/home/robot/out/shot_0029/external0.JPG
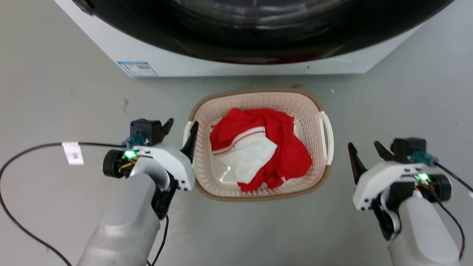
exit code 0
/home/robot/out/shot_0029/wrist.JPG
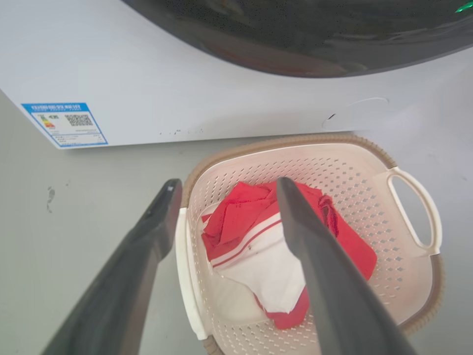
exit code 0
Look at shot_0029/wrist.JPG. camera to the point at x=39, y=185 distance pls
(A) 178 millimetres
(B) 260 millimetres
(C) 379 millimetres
(C)
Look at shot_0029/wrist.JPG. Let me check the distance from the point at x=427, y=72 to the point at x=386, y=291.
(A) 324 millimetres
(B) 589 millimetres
(A)
